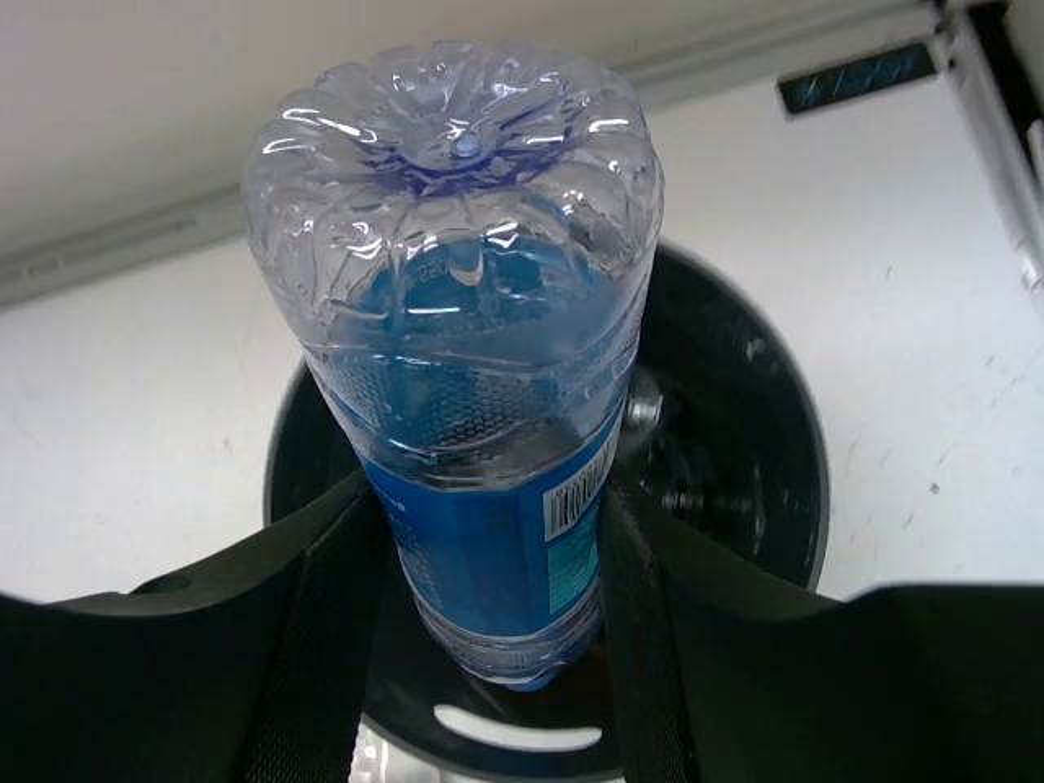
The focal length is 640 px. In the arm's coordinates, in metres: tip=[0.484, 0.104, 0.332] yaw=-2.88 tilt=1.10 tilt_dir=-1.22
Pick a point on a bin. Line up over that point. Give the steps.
Bin: at (767, 441)
Going straight down, the gripper lands at: (495, 472)
Gap right in the image ≈ 0.077 m
Gap up in the image ≈ 0.018 m
Image right, in the arm's axes = (cos(yaw), sin(yaw)) = (cos(-2.88), sin(-2.88)) = (-0.966, -0.259)
Image up, in the arm's axes = (-sin(yaw), cos(yaw)) = (0.259, -0.966)
Move = gap right · image right + gap up · image up = 0.077 · (-0.966, -0.259) + 0.018 · (0.259, -0.966) = (-0.070, -0.037) m
Target = tip + move = (0.484, 0.104) + (-0.070, -0.037) = (0.414, 0.067) m
Length of the move = √((-0.070)² + (-0.037)²) = 0.079 m
Already lined up (within 0.02 m)? 0.079 ≥ 0.02, so no
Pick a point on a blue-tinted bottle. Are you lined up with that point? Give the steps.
Blue-tinted bottle: at (467, 312)
Going straight down, the gripper lands at: (495, 472)
Gap right in the image ≈ 0.010 m, after correcting for the viewing angle (in raw pixels, the point is left of the landing spot)
Gap up in the image ≈ 0.016 m
Image right, in the arm's axes = (cos(yaw), sin(yaw)) = (cos(-2.88), sin(-2.88)) = (-0.966, -0.259)
Image up, in the arm's axes = (-sin(yaw), cos(yaw)) = (0.259, -0.966)
Move = gap right · image right + gap up · image up = 0.010 · (-0.966, -0.259) + 0.016 · (0.259, -0.966) = (-0.006, -0.018) m
Target = tip + move = (0.484, 0.104) + (-0.006, -0.018) = (0.478, 0.086) m
Length of the move = √((-0.006)² + (-0.018)²) = 0.019 m
Lined up (within 0.02 m)? 0.019 < 0.02, so yes
